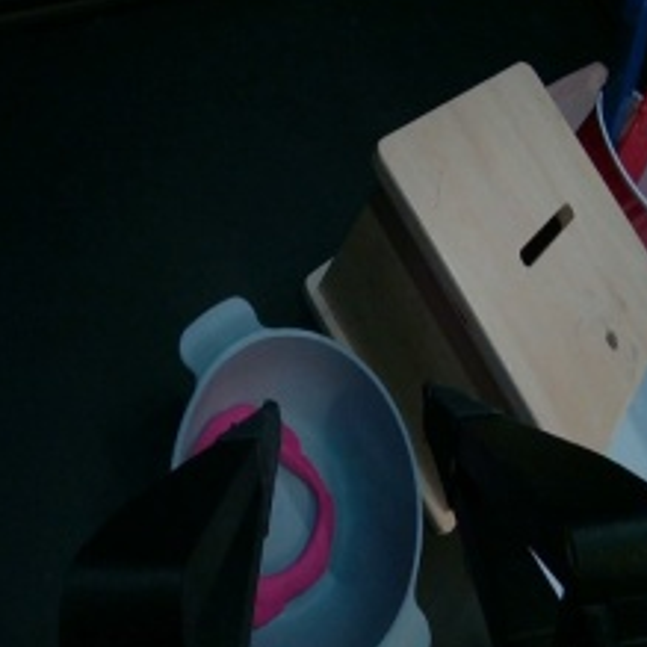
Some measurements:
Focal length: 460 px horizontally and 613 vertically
Operator: What's the depth of the bowl at column 364, row 565 in this frame?
Robot: 230 mm
Operator: From this vantage point, how far off is pixel column 548, row 447?
Robot: 93 mm
Operator: I want to know how far the wooden box at column 527, row 240 is from the camera.
Robot: 225 mm
